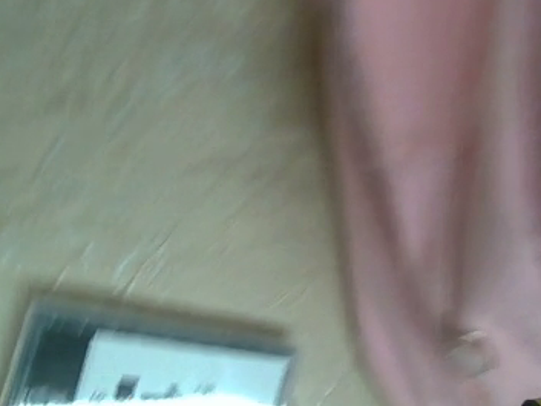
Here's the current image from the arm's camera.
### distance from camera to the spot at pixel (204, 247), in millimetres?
Depth: 195 mm.

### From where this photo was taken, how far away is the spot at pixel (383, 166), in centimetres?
Looks like 18.6 cm.

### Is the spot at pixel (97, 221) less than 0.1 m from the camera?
No

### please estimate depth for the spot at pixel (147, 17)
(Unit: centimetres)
Its depth is about 18.0 cm.

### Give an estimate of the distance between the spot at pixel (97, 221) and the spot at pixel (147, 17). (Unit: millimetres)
approx 62 mm

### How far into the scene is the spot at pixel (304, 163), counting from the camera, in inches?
Somewhere near 8.2 in.

